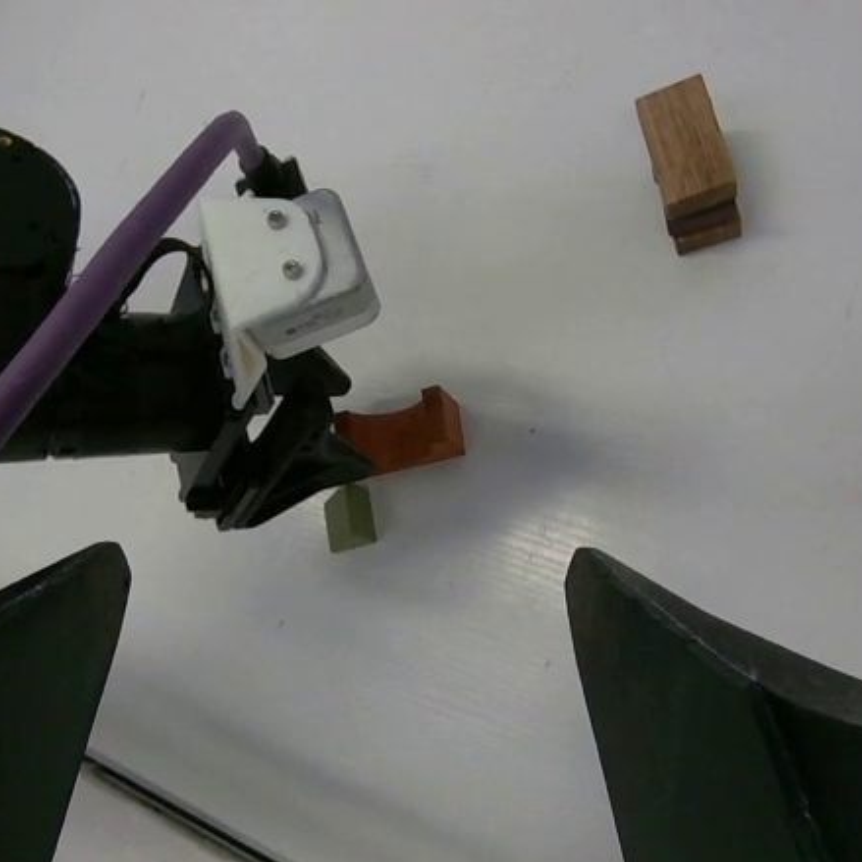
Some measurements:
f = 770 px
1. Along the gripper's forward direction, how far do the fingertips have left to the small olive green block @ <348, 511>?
6.2 in
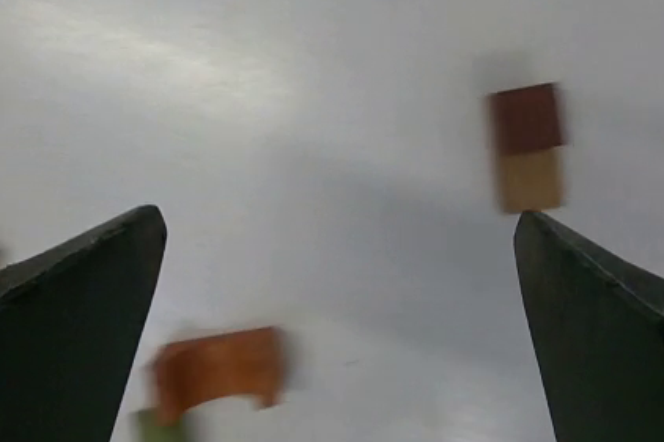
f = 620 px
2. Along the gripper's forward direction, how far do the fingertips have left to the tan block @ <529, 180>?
3.9 in
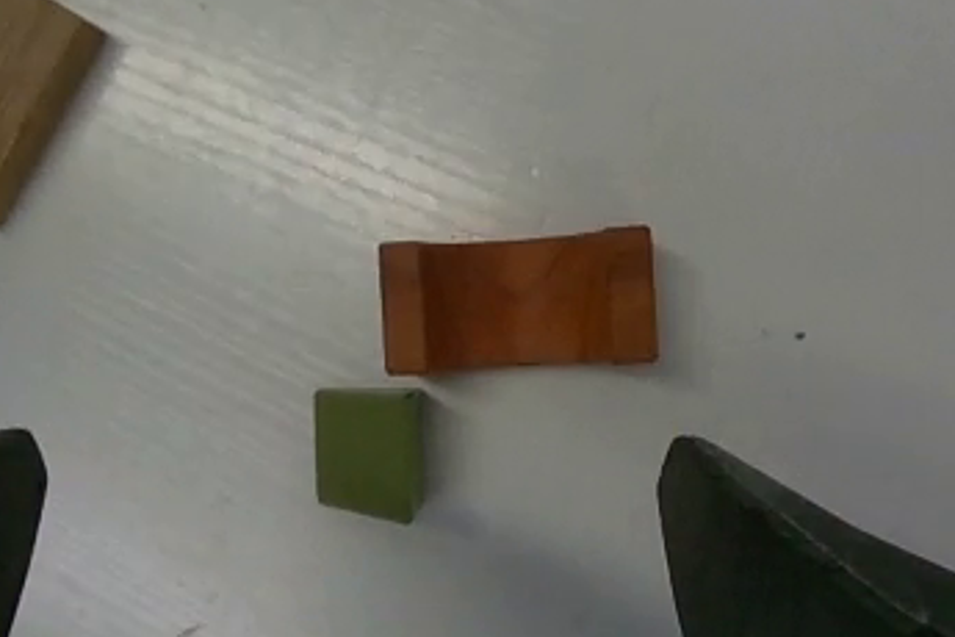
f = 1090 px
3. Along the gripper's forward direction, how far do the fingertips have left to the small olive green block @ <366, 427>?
2.6 in
